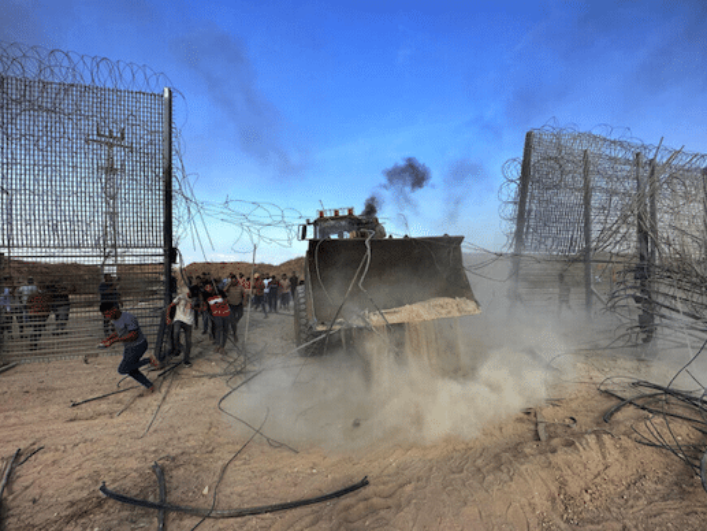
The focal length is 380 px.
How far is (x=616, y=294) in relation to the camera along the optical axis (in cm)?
673

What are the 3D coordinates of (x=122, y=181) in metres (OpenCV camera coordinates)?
(-4.39, -1.60, 7.47)

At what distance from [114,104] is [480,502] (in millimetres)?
8774

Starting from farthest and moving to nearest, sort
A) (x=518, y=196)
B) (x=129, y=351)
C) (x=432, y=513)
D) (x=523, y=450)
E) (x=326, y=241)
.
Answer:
(x=518, y=196) → (x=326, y=241) → (x=129, y=351) → (x=523, y=450) → (x=432, y=513)

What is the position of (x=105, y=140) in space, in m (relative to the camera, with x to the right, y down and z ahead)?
(-4.65, -2.35, 7.39)

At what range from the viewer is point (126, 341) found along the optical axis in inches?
213

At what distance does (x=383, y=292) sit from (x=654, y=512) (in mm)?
4651

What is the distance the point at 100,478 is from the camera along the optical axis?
3.58 metres

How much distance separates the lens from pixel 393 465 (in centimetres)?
362

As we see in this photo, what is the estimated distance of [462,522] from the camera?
2740 millimetres

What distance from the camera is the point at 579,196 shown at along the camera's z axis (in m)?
8.08

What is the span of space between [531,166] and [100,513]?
29.1ft

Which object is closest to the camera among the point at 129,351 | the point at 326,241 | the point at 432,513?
the point at 432,513

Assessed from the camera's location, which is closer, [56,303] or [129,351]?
[129,351]

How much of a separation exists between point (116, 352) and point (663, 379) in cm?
952

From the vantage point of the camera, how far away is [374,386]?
547cm

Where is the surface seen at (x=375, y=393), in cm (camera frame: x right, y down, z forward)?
(32, 181, 537)

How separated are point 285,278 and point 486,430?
13.2 m

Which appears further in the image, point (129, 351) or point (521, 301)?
point (521, 301)

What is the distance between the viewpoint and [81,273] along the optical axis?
7.14 metres

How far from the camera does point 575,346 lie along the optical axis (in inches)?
287

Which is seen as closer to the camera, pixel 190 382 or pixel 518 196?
pixel 190 382

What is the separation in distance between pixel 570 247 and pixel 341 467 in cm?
710
